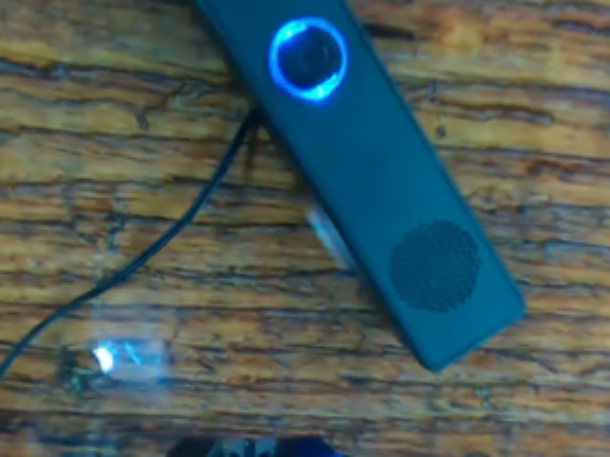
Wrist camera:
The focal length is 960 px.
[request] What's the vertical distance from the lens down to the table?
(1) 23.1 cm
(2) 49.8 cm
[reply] (2)
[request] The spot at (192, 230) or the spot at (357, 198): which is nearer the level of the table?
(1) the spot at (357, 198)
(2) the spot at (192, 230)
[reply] (2)
